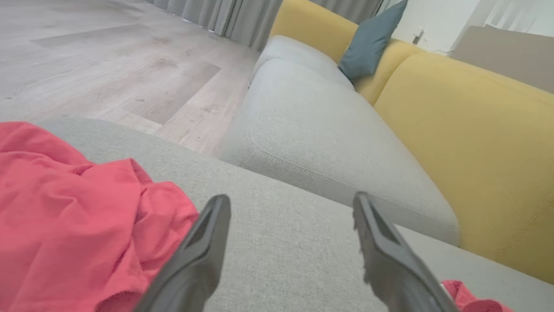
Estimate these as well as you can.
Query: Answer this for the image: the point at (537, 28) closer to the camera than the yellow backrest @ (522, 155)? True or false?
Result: False
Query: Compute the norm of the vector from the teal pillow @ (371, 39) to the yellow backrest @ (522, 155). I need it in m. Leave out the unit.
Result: 1.33
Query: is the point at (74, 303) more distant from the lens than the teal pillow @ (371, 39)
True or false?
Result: False
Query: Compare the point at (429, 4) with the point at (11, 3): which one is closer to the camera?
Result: point at (11, 3)
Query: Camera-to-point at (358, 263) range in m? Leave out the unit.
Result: 0.34
